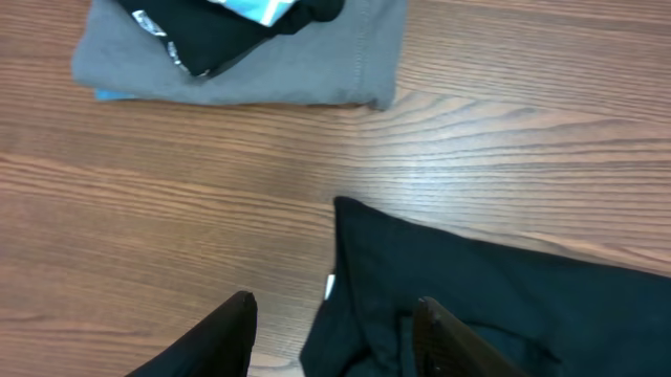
The end effector reaches the cloth at (571,315) with its fingertips after moving 22.1 centimeters right, 17.3 centimeters down and 16.1 centimeters forward.
